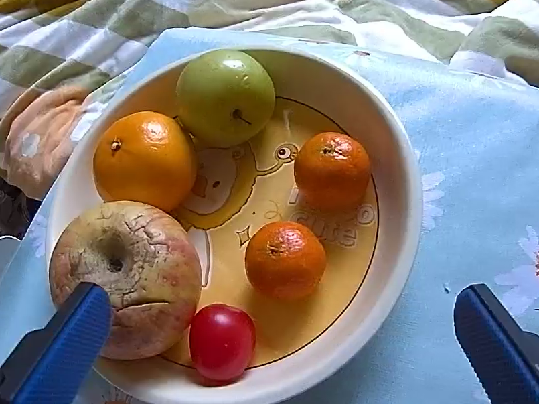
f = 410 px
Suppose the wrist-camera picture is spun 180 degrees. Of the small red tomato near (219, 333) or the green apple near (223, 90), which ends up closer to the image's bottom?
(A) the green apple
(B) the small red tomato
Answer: A
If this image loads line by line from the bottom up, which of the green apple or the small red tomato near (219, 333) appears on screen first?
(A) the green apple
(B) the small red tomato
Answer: B
